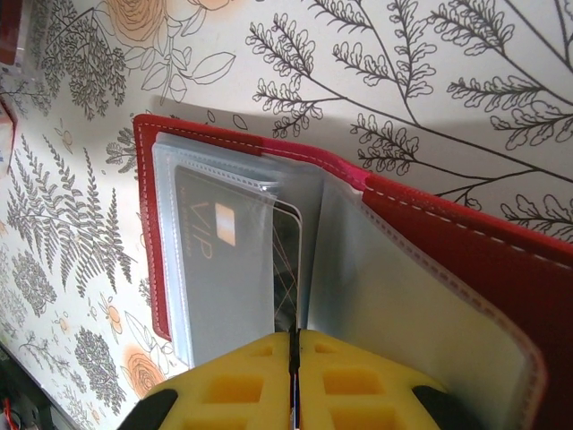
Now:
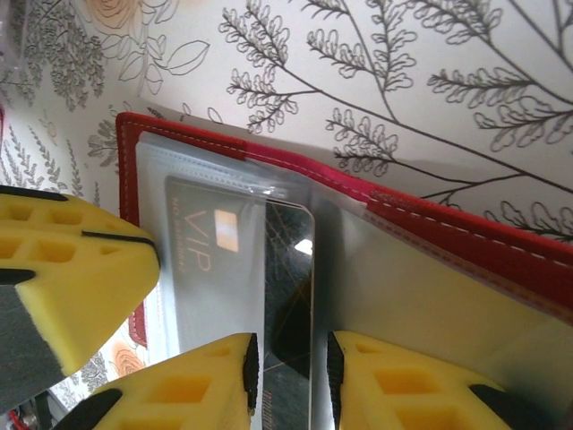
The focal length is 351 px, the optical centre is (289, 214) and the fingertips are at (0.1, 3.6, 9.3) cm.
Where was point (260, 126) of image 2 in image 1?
[285, 131]
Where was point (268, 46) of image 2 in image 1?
[294, 57]
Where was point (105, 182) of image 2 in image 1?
[123, 188]
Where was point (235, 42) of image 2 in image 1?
[261, 54]
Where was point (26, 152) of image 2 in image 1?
[38, 161]
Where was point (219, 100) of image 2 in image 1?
[245, 107]
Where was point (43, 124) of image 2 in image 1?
[58, 133]
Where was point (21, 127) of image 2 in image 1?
[35, 136]
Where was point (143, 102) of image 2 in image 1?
[166, 110]
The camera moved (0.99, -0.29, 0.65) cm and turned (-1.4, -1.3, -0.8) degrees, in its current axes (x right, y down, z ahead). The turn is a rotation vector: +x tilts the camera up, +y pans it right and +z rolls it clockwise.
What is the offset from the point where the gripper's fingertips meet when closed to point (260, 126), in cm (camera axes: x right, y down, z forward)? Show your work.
Same point in image 1: (285, 131)
Lens distortion: small
With the camera's turn undone = (285, 131) rotated by (1.4, 1.3, 0.8) degrees = (294, 122)
Disparity in x = 294 - 260 = 34 px
Pixels from centre = 294 - 289 = 5 px
Depth = (focal length × move right - pixels from centre × move ahead) / disparity = (351 × 0.99 - 5 × 0.65) / 34 = (347.49 - 3.25) / 34 = 344.24 / 34 = 10.1 cm
Right of the camera = (x - centre x) × depth / focal length = (260 - 289) × 10.1 / 351 = -0.8 cm
Down from the camera = (y - centre y) × depth / focal length = (126 - 214) × 10.1 / 351 = -2.5 cm
From the fingertips = (right, down, depth) - fingertips = (-0.8, -2.5, 10.1) - (0.1, 3.6, 9.3) = (-0.9, -6.1, 0.8) cm
Would closing now pinch that exact spot? no
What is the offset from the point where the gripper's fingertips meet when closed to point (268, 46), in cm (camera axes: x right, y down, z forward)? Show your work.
Same point in image 1: (294, 57)
Lens distortion: small
With the camera's turn undone = (294, 57) rotated by (1.4, 1.3, 0.8) degrees = (304, 47)
Disparity in x = 304 - 268 = 36 px
Pixels from centre = 304 - 289 = 15 px
Depth = (focal length × move right - pixels from centre × move ahead) / disparity = (351 × 0.99 - 15 × 0.65) / 36 = (347.49 - 9.75) / 36 = 337.74 / 36 = 9.4 cm
Right of the camera = (x - centre x) × depth / focal length = (268 - 289) × 9.4 / 351 = -0.6 cm
Down from the camera = (y - centre y) × depth / focal length = (46 - 214) × 9.4 / 351 = -4.5 cm
From the fingertips = (right, down, depth) - fingertips = (-0.6, -4.5, 9.4) - (0.1, 3.6, 9.3) = (-0.7, -8.1, 0.1) cm
Would closing now pinch that exact spot? no
